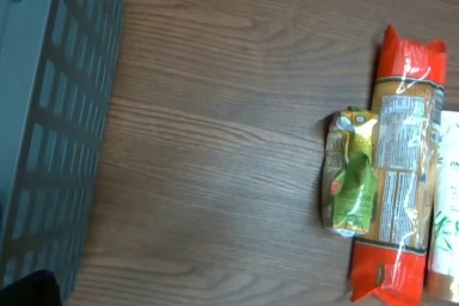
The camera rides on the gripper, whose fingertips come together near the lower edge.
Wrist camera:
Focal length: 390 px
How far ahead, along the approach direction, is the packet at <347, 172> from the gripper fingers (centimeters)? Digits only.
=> 27.8
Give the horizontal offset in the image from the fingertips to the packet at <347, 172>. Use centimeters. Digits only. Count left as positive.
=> -9.1
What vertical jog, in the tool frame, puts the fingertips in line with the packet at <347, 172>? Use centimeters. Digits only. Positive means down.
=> 11.9
